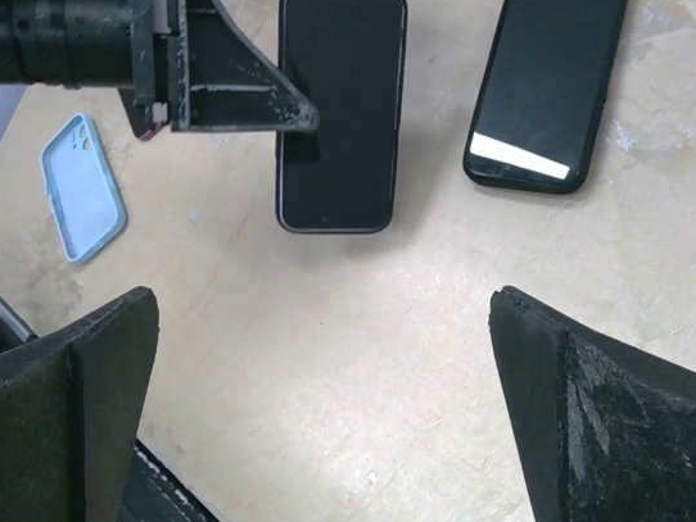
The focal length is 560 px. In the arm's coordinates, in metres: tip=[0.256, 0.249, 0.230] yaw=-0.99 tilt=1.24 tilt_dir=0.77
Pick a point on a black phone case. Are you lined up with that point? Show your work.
Black phone case: at (491, 181)
Going straight down, the gripper lands at: (507, 359)
Gap right in the picture ≈ 0.004 m
Gap up in the picture ≈ 0.108 m
Picture right, in the arm's axes = (cos(yaw), sin(yaw)) = (cos(-0.99), sin(-0.99)) = (0.549, -0.836)
Picture up, in the arm's axes = (-sin(yaw), cos(yaw)) = (0.836, 0.549)
Move = gap right × picture right + gap up × picture up = 0.004 × (0.549, -0.836) + 0.108 × (0.836, 0.549) = (0.092, 0.056) m
Target = tip + move = (0.256, 0.249) + (0.092, 0.056) = (0.348, 0.305) m
Length of the move = √(0.092² + 0.056²) = 0.108 m
Lined up (within 0.02 m)? 0.108 ≥ 0.02, so no
